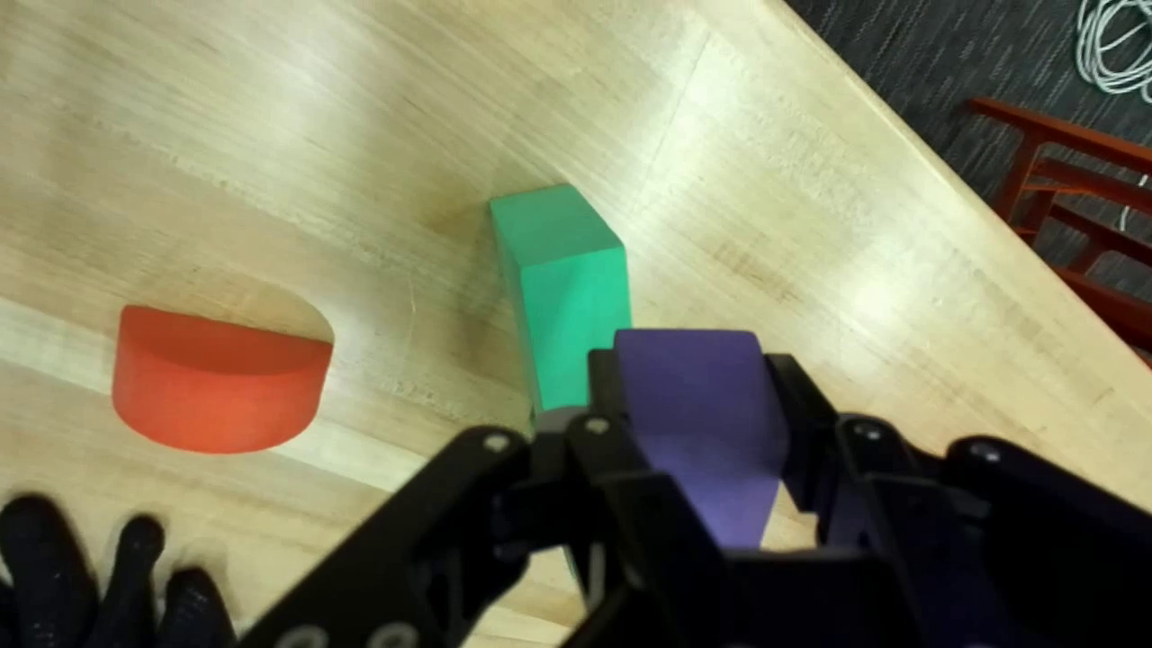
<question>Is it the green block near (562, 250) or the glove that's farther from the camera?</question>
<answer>Comparing the green block near (562, 250) with the glove, the object at greater depth is the glove.</answer>
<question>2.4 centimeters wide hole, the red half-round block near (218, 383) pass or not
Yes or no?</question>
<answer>No</answer>
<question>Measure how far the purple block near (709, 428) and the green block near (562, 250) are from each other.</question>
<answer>Measured in 3D, the distance from the purple block near (709, 428) to the green block near (562, 250) is 9.7 centimeters.</answer>
